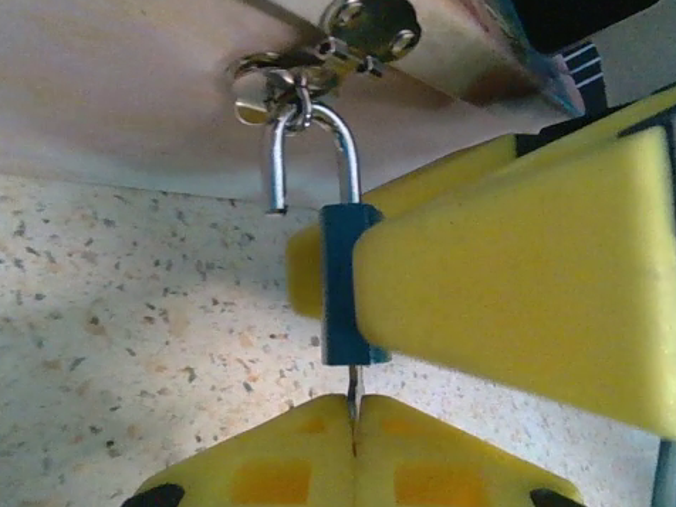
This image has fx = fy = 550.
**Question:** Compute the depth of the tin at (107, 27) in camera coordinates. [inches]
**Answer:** 2.9 inches

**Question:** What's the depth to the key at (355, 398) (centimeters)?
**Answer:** 8.9 centimeters

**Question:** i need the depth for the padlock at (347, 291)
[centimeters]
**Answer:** 8.6 centimeters

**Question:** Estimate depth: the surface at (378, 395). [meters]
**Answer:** 0.090 meters

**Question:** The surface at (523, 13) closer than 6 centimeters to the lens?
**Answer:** Nope

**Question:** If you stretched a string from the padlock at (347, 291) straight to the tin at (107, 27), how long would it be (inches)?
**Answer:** 2.0 inches

